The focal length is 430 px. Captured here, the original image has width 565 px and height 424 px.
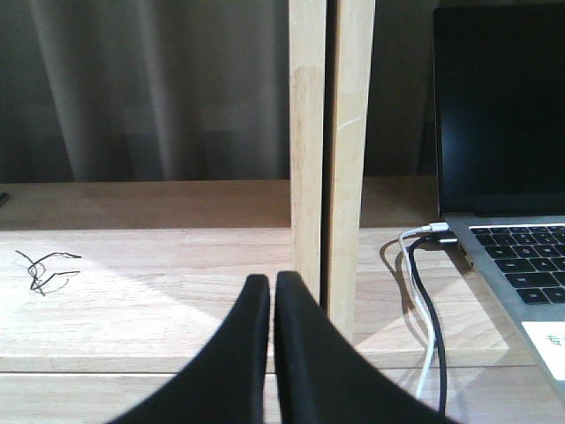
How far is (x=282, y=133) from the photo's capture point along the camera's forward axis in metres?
0.64

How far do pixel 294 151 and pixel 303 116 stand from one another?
24 mm

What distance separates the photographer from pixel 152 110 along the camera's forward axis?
0.63m

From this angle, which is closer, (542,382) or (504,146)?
(542,382)

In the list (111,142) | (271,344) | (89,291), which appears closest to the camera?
(271,344)

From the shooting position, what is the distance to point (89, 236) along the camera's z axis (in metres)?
0.46

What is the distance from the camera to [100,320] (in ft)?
1.14

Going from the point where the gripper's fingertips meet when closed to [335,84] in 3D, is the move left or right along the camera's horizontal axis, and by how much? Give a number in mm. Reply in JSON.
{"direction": "right", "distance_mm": 34}

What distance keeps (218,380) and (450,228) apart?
405 millimetres

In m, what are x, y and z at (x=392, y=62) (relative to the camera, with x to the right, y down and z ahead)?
(0.157, -0.172, 0.579)

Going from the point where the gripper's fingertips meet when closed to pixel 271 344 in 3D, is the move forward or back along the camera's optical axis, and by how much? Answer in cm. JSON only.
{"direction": "forward", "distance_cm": 14.8}

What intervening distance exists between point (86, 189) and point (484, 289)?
1.542ft

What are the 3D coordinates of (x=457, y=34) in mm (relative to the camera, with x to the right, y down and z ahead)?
(194, -168, 465)

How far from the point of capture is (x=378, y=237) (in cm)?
44.7

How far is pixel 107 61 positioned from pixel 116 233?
264mm

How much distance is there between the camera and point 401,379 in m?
0.33

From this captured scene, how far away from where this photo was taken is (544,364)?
287 mm

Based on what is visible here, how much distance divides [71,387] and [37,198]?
29.9 cm

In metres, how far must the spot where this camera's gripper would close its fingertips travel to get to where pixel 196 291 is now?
0.27

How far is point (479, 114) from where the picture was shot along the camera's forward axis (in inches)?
18.14

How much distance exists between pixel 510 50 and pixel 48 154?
2.106 ft

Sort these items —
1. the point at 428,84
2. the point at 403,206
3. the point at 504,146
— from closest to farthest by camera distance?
the point at 504,146 → the point at 403,206 → the point at 428,84

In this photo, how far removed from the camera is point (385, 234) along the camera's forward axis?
1.483ft

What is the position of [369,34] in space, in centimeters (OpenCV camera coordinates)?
(4.9, -8.0, 22.2)

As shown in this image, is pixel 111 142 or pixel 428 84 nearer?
pixel 428 84

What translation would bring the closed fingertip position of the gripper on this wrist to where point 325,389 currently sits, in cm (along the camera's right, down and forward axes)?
(0.8, -0.1, -5.4)
